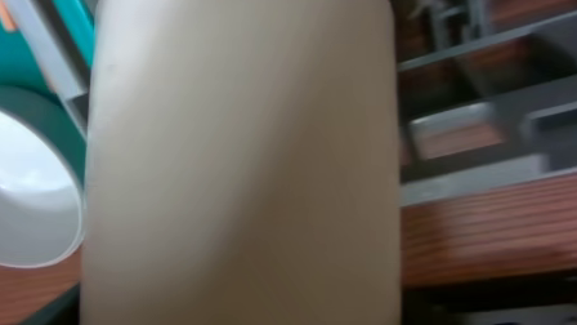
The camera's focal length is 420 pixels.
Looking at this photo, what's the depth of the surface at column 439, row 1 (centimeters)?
18.9 centimeters.
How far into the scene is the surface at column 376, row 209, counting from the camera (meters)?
0.078 meters.
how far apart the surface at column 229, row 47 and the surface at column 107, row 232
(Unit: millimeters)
38 millimeters.
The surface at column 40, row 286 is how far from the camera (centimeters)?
33.0 centimeters.
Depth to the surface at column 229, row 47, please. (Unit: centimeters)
6.9 centimeters.
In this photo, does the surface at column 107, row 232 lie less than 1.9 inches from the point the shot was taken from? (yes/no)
No.
